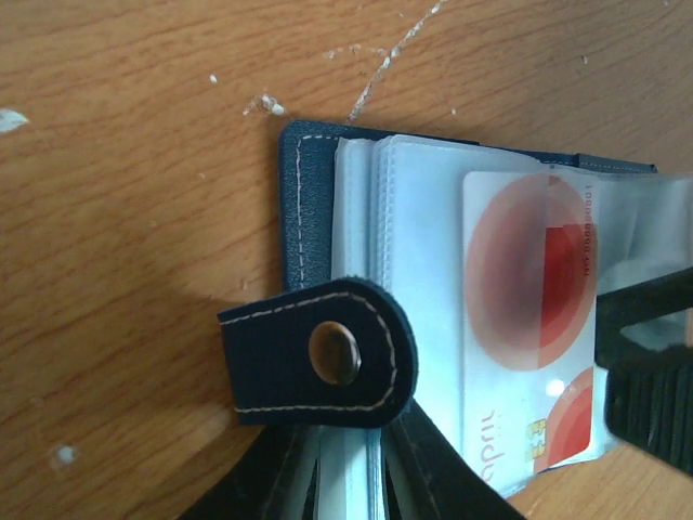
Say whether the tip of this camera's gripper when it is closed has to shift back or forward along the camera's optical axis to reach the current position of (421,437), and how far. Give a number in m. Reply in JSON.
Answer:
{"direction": "back", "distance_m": 0.025}

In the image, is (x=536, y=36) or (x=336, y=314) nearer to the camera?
(x=336, y=314)

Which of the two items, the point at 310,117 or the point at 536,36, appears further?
the point at 536,36

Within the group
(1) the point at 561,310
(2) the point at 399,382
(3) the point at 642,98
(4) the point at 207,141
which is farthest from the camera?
(3) the point at 642,98

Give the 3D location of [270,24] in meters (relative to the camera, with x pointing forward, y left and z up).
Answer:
(0.094, 0.016, 0.053)

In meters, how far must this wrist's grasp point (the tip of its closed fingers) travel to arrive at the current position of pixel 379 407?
0.04

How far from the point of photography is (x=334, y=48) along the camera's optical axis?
101 millimetres

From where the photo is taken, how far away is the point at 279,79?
0.312 feet

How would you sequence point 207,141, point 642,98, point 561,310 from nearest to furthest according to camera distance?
point 207,141 < point 561,310 < point 642,98

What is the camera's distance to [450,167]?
100 millimetres

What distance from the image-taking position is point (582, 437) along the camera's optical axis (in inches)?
5.19

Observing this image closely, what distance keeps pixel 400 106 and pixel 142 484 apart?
0.10 meters

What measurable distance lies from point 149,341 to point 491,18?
0.422 ft

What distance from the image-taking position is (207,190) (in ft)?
0.29

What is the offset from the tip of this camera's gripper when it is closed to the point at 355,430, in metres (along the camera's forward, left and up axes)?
(0.001, -0.002, -0.004)

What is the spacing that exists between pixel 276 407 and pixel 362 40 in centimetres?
8.8

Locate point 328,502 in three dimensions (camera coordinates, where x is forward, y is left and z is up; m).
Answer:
(0.098, 0.003, -0.056)

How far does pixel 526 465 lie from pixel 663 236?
91 millimetres

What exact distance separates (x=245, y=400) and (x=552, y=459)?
0.326ft

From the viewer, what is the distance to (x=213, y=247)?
0.09 meters

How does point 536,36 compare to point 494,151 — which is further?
point 536,36

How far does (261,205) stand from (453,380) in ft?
0.20

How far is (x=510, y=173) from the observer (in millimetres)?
108

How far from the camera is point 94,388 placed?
0.08 meters

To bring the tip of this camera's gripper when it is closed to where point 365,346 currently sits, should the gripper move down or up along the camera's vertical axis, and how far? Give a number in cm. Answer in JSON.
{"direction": "up", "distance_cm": 2.3}

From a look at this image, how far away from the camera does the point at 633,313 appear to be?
126mm

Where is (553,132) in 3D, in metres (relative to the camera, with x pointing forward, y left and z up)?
(0.141, -0.071, 0.043)
